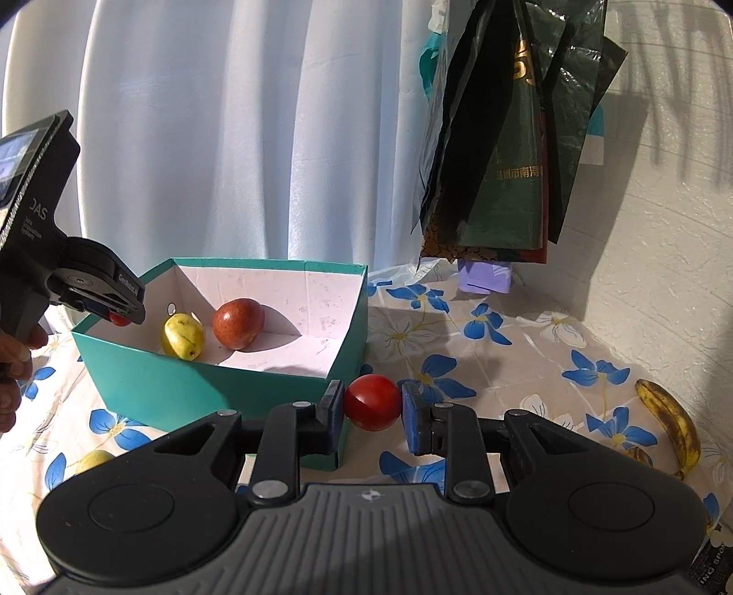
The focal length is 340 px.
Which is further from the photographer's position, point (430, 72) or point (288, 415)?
point (430, 72)

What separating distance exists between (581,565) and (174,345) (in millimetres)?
419

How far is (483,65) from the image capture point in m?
0.266

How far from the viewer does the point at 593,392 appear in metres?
0.344

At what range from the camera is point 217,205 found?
0.469 m

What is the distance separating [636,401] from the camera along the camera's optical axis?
322mm

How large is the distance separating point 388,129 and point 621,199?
0.370m

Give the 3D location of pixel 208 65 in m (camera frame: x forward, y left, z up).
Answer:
(0.352, 0.230, 0.343)

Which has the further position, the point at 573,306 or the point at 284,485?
the point at 573,306

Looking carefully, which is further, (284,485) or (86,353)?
(86,353)

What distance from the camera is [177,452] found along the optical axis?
0.068 metres

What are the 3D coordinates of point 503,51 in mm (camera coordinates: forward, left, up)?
(253, -134, 259)

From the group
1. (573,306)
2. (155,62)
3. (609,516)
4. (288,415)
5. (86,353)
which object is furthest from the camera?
(573,306)

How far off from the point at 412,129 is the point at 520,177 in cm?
25.7

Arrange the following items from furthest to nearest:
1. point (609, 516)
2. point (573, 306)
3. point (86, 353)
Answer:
point (573, 306)
point (86, 353)
point (609, 516)

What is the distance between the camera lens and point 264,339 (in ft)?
1.440

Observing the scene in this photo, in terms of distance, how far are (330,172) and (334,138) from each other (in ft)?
0.176

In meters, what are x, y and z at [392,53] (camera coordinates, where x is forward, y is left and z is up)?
(0.420, -0.034, 0.392)

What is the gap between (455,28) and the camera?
0.809ft

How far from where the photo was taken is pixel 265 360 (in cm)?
40.3

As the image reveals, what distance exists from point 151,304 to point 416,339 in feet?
1.181

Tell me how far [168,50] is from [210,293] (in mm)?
365

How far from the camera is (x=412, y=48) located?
415 millimetres
